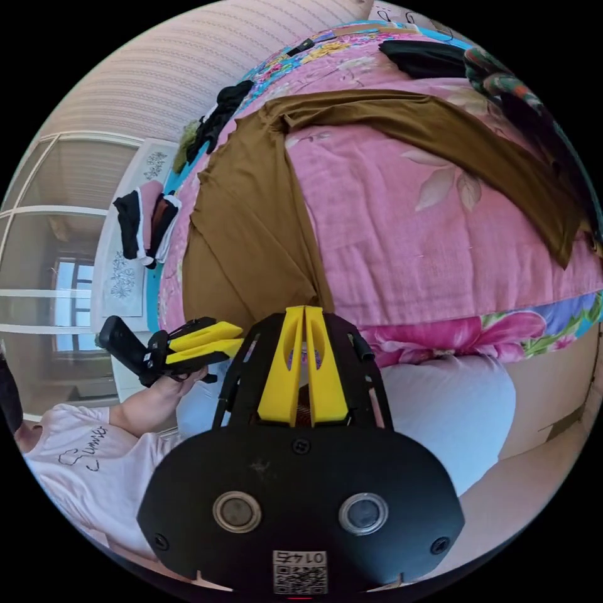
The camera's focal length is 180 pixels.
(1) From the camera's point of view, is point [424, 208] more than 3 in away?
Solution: yes
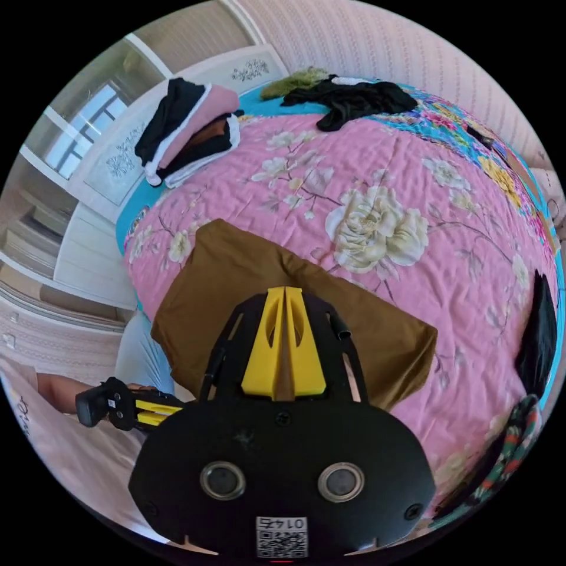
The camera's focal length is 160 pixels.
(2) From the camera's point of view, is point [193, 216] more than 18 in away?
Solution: no
